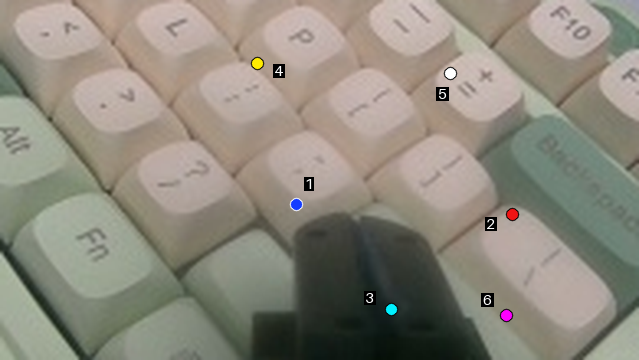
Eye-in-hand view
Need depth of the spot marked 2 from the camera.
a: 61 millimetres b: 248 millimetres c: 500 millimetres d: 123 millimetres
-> d
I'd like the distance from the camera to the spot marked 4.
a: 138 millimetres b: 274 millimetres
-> a
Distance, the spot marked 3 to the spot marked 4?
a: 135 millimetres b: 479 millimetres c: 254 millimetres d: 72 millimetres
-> d
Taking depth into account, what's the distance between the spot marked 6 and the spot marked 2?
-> 18 millimetres
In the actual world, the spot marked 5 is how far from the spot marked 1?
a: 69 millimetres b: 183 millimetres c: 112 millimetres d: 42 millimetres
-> d
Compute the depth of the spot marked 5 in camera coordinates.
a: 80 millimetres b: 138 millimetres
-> b
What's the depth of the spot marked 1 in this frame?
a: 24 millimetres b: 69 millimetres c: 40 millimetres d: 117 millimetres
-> d
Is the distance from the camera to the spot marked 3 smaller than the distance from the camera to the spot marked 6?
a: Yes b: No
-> a
